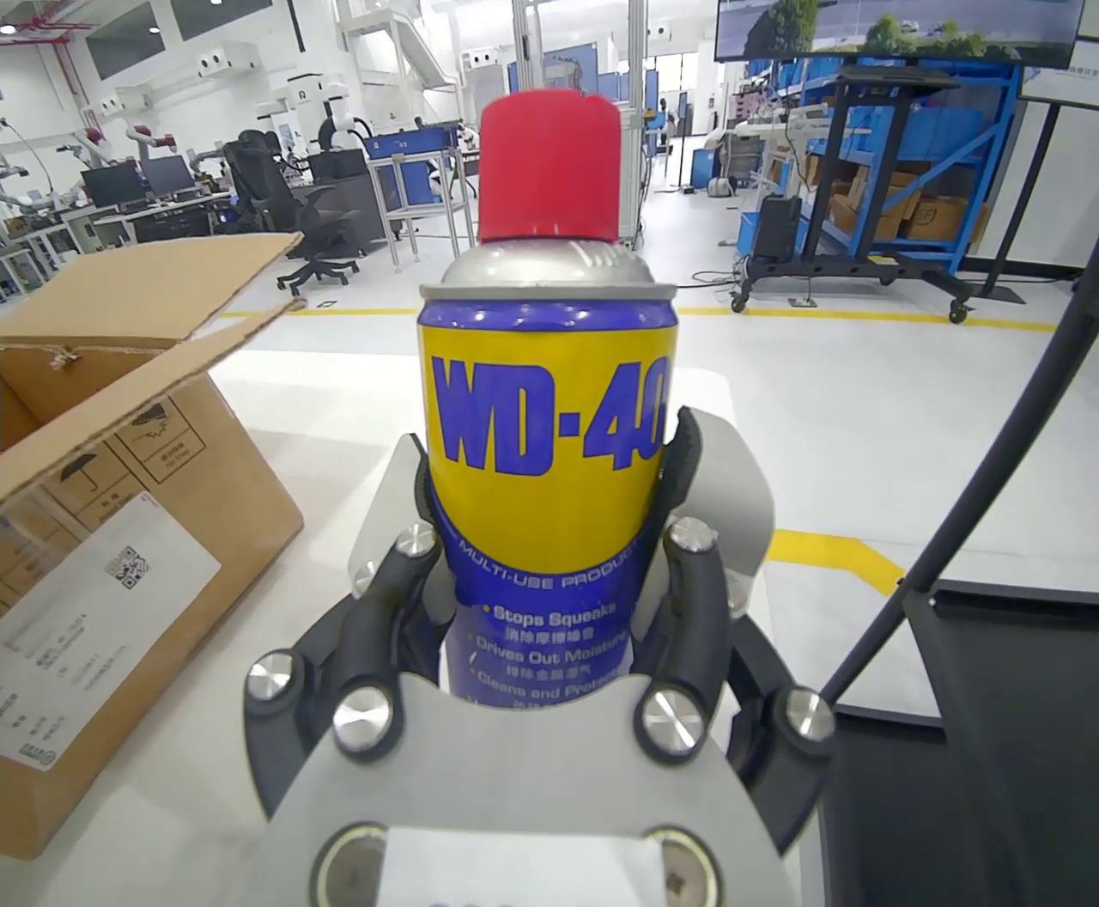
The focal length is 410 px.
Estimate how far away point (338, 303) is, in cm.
284.7
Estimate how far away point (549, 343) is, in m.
0.08
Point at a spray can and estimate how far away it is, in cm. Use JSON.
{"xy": [547, 335], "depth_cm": 7.6}
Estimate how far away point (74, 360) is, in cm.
26.5
